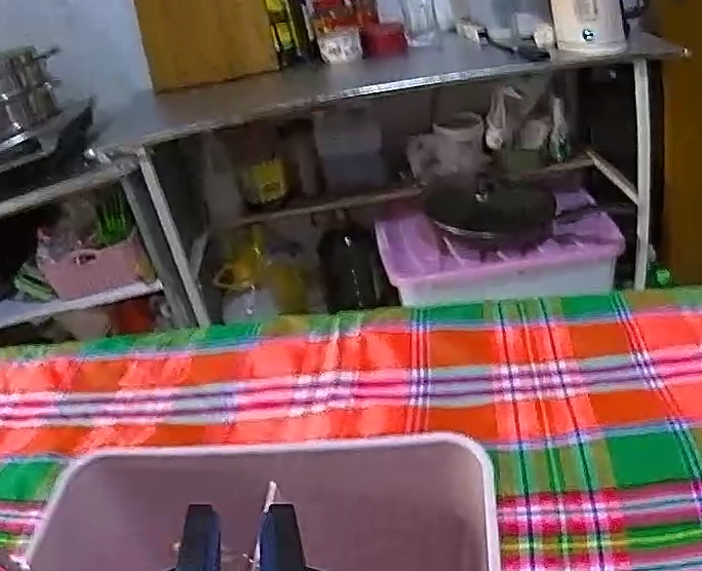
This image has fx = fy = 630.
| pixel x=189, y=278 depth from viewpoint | 1307 mm |
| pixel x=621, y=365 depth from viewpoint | 416 mm |
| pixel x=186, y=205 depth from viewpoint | 1375 mm |
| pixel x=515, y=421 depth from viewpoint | 382 mm |
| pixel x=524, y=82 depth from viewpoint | 1384 mm |
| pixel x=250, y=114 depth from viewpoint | 1125 mm |
